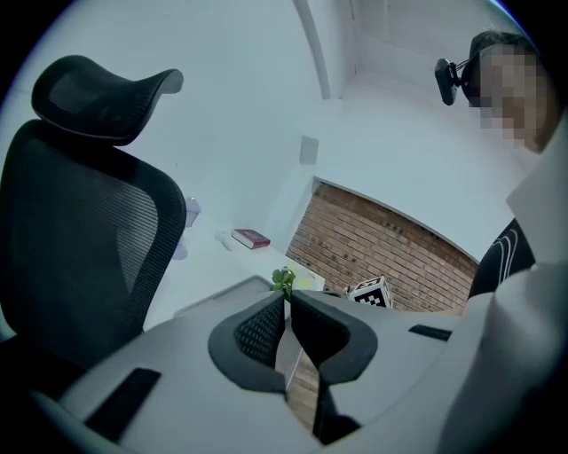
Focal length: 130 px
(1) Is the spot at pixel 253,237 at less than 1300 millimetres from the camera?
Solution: Yep
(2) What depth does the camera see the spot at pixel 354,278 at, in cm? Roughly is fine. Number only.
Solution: 103
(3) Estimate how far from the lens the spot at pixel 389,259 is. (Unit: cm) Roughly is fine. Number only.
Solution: 94
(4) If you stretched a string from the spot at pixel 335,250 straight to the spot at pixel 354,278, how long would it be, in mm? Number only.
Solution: 302
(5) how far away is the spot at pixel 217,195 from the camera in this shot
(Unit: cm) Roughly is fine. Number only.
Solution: 57
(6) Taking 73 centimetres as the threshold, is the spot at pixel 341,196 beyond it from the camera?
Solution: Yep
